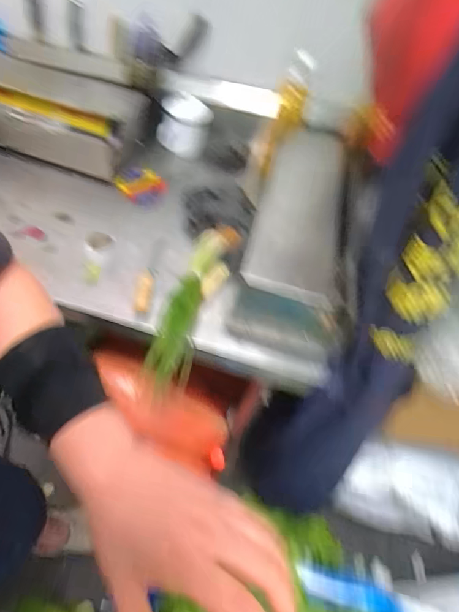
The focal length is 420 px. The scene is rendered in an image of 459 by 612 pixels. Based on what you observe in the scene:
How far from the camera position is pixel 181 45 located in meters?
1.019

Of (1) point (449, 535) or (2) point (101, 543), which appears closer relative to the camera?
(2) point (101, 543)

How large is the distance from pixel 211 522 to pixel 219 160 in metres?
0.911

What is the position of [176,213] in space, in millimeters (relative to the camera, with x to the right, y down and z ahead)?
(-129, -209, 905)

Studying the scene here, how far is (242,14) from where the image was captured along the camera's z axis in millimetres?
916

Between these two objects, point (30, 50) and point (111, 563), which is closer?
point (111, 563)

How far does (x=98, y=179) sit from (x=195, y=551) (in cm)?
83.9

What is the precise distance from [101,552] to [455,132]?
0.539 m

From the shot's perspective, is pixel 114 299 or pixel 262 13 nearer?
pixel 114 299

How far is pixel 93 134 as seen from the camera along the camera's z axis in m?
0.855

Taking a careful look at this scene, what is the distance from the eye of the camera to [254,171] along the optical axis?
3.561 ft

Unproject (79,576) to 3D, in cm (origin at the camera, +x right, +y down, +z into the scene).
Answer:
(-42.1, 73.0, 112.8)

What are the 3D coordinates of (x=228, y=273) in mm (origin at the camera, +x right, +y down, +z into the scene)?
(-13, -68, 815)

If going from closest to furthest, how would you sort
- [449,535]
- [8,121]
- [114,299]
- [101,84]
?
1. [114,299]
2. [8,121]
3. [101,84]
4. [449,535]

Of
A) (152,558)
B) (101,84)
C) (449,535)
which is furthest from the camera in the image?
(449,535)

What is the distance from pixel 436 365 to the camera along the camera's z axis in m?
0.695

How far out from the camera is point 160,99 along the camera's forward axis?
98.1 cm

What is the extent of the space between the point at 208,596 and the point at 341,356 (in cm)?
52.6

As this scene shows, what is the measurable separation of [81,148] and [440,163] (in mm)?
695

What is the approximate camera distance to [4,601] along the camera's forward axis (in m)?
1.060

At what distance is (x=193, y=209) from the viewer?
89.5 centimetres

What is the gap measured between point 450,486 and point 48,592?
40.25 inches

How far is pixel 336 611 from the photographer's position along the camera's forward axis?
970 millimetres
